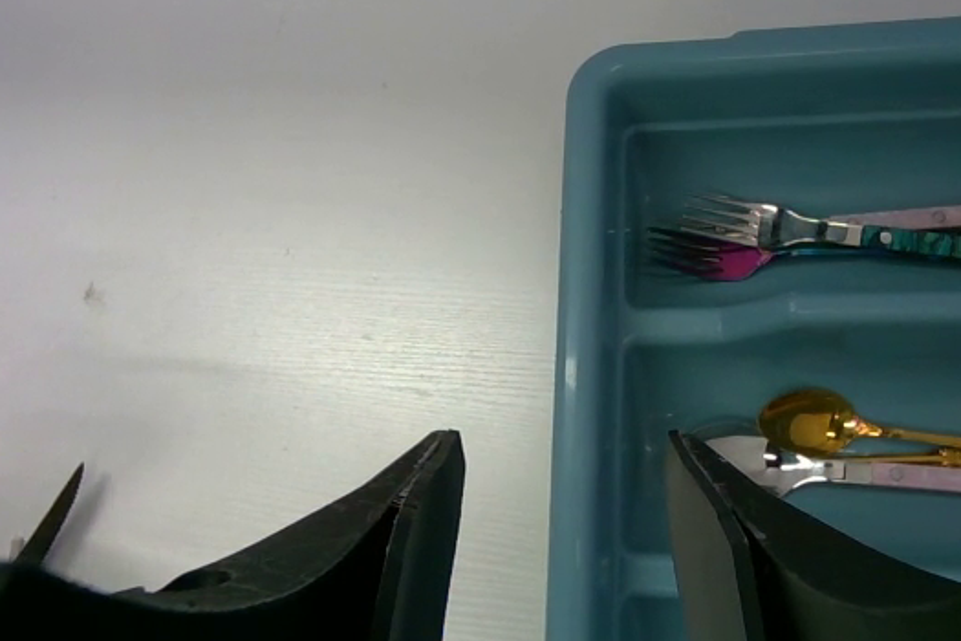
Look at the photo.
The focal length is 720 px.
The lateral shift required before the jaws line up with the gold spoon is 12.6 cm to the right.
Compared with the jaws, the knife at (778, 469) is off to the right.
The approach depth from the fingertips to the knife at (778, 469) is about 11.1 cm.
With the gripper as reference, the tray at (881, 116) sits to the right.
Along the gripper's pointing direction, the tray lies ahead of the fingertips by 25.2 cm.
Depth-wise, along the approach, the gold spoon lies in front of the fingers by 13.1 cm.
